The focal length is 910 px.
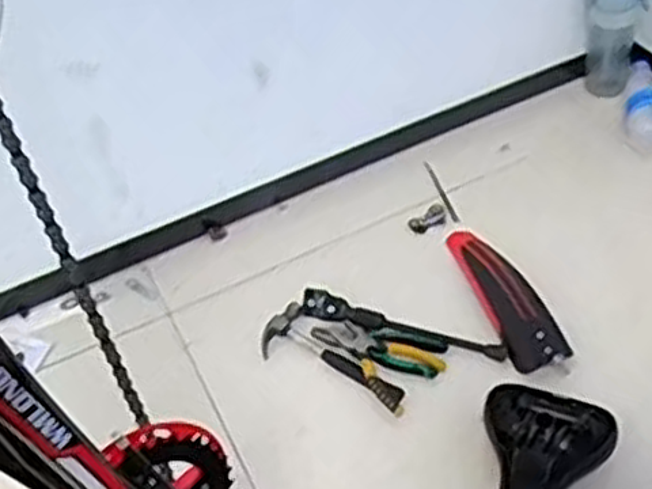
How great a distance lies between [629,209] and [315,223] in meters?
0.496

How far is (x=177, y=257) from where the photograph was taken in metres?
1.426

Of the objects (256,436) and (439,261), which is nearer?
(256,436)

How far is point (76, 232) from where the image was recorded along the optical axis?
51.83 inches

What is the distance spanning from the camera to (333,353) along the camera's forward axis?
1248 millimetres

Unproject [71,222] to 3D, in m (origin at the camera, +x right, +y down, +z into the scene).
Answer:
(-0.361, -0.032, 1.301)

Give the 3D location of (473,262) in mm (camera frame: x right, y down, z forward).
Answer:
(210, 26, 1287)

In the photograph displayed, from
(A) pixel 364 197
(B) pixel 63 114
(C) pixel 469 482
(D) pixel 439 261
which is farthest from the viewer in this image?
(A) pixel 364 197

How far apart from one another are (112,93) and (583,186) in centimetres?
68.3

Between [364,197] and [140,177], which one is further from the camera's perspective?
[364,197]

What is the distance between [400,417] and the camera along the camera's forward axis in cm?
117.3

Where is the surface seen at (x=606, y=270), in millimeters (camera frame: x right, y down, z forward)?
(404, 38, 1294)

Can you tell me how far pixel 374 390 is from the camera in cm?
120.0

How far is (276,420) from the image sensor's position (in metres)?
1.196

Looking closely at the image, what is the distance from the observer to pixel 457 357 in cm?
122.5

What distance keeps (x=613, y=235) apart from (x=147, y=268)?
0.695m

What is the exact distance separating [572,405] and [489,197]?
37.9cm

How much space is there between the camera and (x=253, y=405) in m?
1.208

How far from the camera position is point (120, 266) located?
1390mm

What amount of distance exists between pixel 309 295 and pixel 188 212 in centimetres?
23.9

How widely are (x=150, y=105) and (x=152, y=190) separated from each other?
0.128m

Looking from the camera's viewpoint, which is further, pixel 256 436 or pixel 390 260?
pixel 390 260

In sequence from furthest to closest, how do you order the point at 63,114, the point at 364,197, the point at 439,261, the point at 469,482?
the point at 364,197 → the point at 439,261 → the point at 63,114 → the point at 469,482
